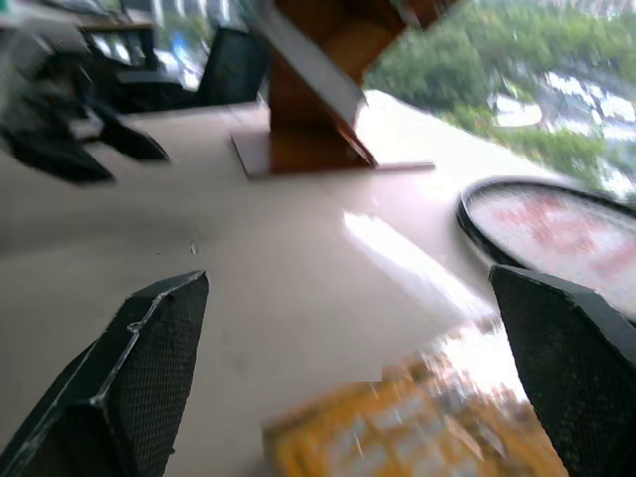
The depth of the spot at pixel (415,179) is 52.3 cm.
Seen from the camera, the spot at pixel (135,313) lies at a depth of 7.3 cm.
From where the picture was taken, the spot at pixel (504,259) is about 37.7 cm away.
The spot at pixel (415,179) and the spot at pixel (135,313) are 49.0 cm apart.
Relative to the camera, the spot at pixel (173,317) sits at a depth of 8.1 cm.
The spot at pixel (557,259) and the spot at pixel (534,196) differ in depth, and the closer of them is the spot at pixel (557,259).
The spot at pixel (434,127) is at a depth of 72.8 cm.
